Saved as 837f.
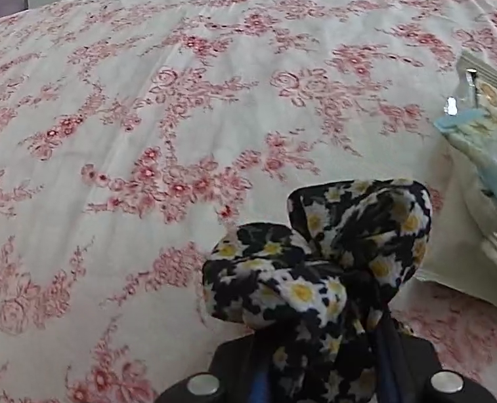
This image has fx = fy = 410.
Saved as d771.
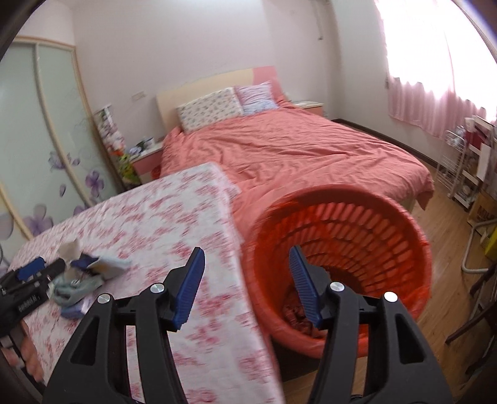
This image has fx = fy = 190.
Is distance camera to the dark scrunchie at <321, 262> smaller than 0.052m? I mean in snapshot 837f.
No.
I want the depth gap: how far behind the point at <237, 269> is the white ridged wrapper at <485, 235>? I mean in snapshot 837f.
Approximately 0.032m.
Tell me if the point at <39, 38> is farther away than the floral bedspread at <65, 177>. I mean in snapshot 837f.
Yes.
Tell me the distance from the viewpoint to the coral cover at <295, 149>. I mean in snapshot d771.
I'd say 1.077m.
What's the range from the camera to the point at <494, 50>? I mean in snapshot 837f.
Close to 0.239m.
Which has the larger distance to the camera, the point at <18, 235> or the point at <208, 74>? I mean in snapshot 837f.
Looks like the point at <208, 74>.
